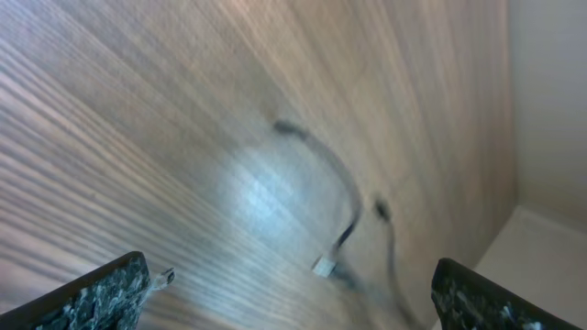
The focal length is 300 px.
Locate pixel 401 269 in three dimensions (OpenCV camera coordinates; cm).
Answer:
(20.3, 19.5, 56.0)

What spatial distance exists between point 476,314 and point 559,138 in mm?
734

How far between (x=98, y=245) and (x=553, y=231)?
41.11 inches

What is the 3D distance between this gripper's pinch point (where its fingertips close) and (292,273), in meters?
0.308

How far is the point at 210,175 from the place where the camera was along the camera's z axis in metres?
0.272

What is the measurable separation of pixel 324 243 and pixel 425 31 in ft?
0.988

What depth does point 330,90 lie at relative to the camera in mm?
317

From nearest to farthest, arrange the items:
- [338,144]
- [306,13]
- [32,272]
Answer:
1. [32,272]
2. [306,13]
3. [338,144]

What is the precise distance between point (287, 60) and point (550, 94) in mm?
550

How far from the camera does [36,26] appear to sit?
17.4 centimetres

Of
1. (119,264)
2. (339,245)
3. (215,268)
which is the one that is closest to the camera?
(119,264)

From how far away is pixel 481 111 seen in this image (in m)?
0.528

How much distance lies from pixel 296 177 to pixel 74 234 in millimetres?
205

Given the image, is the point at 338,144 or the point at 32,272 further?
the point at 338,144

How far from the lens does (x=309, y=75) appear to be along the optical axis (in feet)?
0.969

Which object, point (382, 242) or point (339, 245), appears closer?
point (339, 245)

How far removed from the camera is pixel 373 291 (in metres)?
0.530

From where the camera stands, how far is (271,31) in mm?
258

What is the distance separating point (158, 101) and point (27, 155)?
0.089 m

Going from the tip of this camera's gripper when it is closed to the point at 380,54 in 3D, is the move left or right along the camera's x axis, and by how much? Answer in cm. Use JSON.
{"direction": "right", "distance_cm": 10.0}

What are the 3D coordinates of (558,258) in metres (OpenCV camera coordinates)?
(0.691, 0.244, 0.770)

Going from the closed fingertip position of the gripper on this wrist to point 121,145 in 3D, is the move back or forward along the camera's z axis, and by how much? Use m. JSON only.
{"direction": "forward", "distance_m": 0.127}

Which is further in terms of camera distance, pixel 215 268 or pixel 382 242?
pixel 382 242

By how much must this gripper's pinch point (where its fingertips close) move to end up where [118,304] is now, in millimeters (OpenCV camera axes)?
(-47, 5, -14)

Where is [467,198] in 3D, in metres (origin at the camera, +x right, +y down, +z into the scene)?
(0.366, 0.069, 0.625)

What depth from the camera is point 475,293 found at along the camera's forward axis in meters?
0.075

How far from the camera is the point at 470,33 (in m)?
0.428
